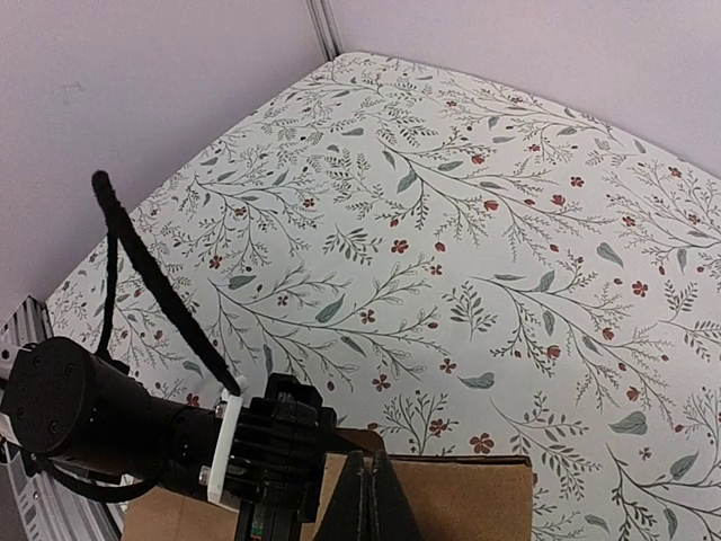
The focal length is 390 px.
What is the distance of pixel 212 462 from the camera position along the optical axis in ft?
0.553

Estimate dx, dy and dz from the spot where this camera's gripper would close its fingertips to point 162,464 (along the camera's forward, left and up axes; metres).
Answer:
(0.074, 0.108, -0.052)

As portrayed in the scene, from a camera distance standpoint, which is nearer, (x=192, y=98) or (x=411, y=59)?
(x=192, y=98)

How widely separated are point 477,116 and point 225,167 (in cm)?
35.8

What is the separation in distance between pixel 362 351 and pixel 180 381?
0.599 ft

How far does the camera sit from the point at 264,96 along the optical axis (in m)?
0.659

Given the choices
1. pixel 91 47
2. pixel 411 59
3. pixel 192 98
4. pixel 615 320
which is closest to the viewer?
pixel 615 320

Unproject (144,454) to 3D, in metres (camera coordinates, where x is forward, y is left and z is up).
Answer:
(0.158, 0.110, -0.095)

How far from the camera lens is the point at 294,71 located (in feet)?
2.226

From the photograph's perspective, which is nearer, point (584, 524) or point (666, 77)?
point (584, 524)

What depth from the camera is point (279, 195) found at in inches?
17.92

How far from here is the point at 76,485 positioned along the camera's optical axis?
0.131m

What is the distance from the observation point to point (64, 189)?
0.462 m

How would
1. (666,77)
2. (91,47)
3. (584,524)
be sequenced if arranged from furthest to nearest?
(91,47)
(666,77)
(584,524)

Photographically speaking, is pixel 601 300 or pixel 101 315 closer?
pixel 601 300

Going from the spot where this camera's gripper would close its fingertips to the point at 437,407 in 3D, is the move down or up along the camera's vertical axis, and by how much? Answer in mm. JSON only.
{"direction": "down", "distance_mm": 54}

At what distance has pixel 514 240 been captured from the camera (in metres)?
0.347

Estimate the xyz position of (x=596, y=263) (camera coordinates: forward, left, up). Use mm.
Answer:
(313, -218, 5)

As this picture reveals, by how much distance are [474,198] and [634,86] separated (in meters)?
0.266

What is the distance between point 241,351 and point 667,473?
0.382 meters

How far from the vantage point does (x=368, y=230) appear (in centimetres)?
39.3

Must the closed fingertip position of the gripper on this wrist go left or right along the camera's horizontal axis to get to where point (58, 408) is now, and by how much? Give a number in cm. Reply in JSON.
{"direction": "left", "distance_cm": 13.1}

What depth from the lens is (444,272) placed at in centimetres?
34.5

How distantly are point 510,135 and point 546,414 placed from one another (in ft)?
1.084

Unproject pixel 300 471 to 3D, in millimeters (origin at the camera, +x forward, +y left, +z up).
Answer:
(160, 29, -95)

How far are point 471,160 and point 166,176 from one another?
49.6cm

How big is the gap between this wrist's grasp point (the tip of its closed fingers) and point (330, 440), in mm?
86
